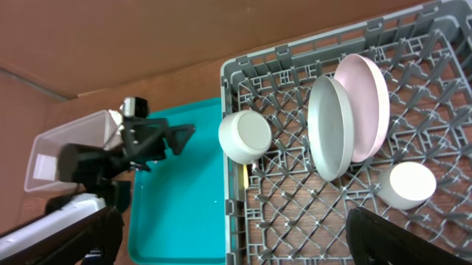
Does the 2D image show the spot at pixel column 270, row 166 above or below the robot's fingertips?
Above.
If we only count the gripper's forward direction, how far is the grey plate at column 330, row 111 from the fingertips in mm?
340 mm.
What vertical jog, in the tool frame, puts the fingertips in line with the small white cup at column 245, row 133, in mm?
Down 132 mm.
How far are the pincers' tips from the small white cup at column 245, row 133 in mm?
387 mm.
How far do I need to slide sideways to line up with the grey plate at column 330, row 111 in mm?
Right 172 mm.
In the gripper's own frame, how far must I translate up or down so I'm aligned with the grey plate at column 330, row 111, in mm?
Down 77 mm.
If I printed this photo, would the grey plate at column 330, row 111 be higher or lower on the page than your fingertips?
Higher.
